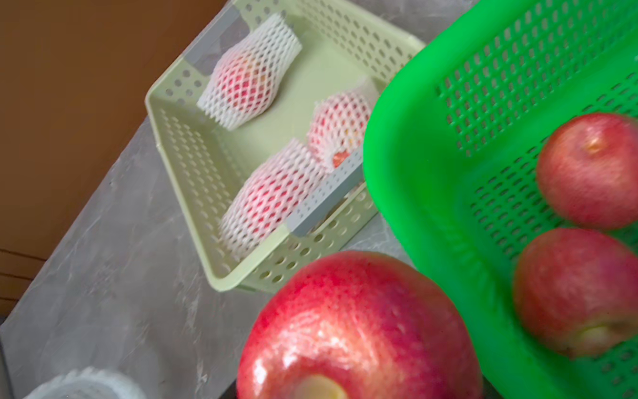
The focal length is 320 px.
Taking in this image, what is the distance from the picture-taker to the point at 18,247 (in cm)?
59.7

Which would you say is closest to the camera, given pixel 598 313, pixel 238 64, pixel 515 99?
pixel 598 313

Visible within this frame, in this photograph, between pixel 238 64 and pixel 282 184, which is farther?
pixel 238 64

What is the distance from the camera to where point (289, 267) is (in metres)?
0.258

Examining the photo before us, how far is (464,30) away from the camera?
0.188 meters

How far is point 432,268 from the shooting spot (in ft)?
0.462

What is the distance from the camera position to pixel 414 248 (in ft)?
0.487

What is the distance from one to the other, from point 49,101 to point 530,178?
67.6cm

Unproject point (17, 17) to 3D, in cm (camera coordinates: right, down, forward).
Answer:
(-41.5, -23.5, 51.5)

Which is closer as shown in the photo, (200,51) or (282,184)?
(282,184)

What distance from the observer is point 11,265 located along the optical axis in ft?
1.966

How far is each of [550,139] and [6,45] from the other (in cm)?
68.4

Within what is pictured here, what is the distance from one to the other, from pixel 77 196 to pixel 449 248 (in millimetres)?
671

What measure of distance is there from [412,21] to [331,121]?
0.624ft

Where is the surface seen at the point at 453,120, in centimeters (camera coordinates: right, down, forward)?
(9.4, -5.1, 21.3)

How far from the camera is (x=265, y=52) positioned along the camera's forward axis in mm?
380

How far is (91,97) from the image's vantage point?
59.3 centimetres

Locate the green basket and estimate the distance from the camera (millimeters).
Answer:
(408, 188), 178 millimeters
